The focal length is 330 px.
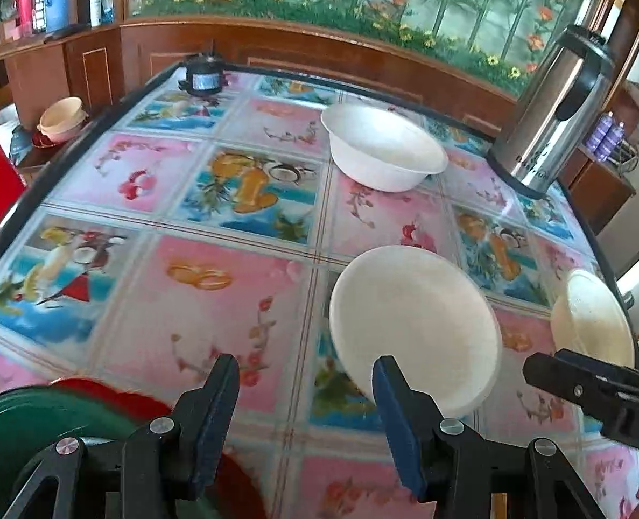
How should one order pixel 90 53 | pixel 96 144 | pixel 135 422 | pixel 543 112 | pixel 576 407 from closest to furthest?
pixel 135 422, pixel 576 407, pixel 96 144, pixel 543 112, pixel 90 53

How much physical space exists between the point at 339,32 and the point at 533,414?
1217 mm

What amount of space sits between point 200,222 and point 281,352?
0.14 meters

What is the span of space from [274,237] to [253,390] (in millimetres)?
134

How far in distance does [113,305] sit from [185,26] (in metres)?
1.19

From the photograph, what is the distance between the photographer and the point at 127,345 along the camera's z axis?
19.7cm

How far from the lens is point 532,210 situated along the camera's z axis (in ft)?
1.46

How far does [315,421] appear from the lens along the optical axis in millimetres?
196

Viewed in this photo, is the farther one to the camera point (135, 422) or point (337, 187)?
point (337, 187)

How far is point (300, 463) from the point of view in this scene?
0.580 ft

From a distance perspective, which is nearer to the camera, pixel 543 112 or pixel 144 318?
pixel 144 318

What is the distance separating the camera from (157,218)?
0.895 feet

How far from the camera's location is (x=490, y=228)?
1.234 ft

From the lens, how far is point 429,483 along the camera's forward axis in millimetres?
61

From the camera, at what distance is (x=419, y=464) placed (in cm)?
6.6

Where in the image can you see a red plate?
(254,513)

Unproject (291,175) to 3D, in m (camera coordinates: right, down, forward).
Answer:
(-0.029, -0.089, 0.346)

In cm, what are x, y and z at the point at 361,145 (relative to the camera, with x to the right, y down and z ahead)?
(5.3, -14.3, 39.7)
